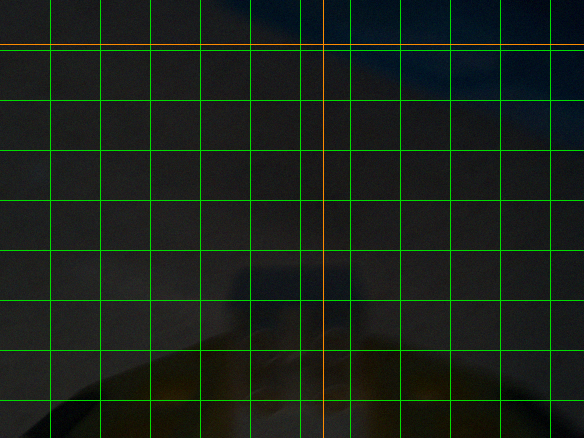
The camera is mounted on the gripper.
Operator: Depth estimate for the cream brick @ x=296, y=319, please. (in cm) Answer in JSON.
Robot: {"value_cm": 8.2}
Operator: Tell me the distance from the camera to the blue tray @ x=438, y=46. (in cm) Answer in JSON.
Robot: {"value_cm": 7.8}
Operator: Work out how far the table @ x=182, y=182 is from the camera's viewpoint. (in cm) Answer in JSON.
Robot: {"value_cm": 13.7}
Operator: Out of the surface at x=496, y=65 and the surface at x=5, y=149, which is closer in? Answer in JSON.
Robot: {"value": "surface at x=496, y=65"}
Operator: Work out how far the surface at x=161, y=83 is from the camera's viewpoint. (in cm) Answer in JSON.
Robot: {"value_cm": 12.8}
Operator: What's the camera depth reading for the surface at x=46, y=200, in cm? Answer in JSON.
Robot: {"value_cm": 13.8}
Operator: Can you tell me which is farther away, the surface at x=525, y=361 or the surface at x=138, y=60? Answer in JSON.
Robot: {"value": "surface at x=525, y=361"}
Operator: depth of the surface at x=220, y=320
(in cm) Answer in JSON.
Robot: {"value_cm": 15.2}
